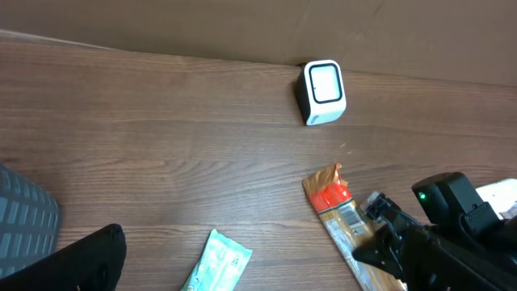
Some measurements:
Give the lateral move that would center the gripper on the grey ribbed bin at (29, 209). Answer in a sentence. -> Centering the tool tip on the grey ribbed bin at (29, 209) calls for a sideways translation of 305 mm left.
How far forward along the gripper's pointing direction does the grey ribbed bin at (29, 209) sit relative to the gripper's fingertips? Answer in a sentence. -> In the pointing direction, the distance still to close between the jaws and the grey ribbed bin at (29, 209) is 199 mm.
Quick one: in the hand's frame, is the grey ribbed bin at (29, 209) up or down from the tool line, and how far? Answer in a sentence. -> The gripper's vertical error to the grey ribbed bin at (29, 209), expressed in its own frame, is 154 mm down.
